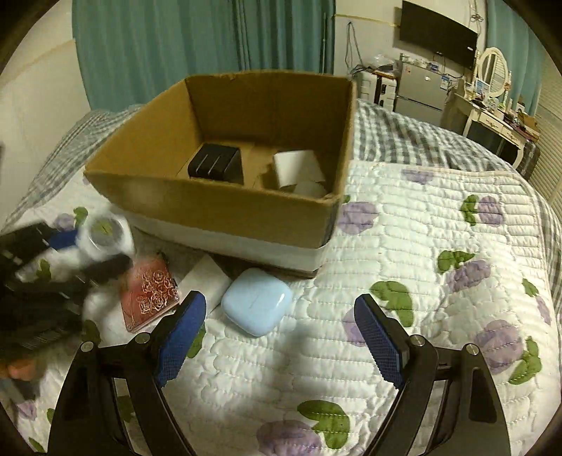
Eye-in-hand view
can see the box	yes
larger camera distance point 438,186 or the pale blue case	point 438,186
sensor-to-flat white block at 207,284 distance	6.9 inches
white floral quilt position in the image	438,280
